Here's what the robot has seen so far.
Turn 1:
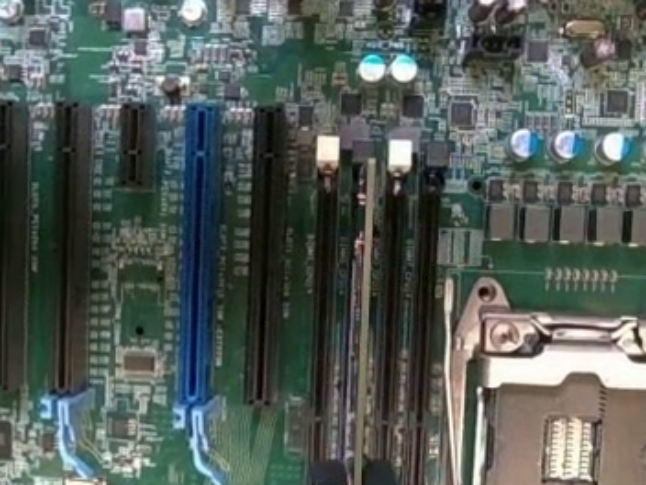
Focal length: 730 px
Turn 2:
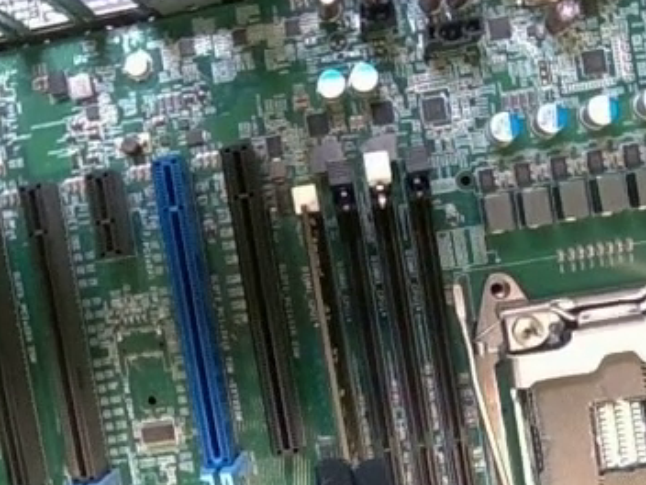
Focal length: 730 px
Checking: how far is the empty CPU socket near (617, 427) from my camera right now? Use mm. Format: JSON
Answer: {"result_mm": 207}
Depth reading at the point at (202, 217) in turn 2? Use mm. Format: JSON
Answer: {"result_mm": 215}
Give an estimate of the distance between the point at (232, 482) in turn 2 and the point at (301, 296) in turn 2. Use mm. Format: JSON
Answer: {"result_mm": 56}
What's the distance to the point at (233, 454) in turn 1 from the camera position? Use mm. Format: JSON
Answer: {"result_mm": 225}
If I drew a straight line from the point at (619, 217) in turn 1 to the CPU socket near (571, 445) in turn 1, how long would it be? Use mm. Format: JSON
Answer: {"result_mm": 70}
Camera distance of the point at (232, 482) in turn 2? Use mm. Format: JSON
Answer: {"result_mm": 200}
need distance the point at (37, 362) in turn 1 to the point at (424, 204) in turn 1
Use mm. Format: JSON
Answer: {"result_mm": 131}
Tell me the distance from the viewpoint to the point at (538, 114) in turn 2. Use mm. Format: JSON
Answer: {"result_mm": 202}
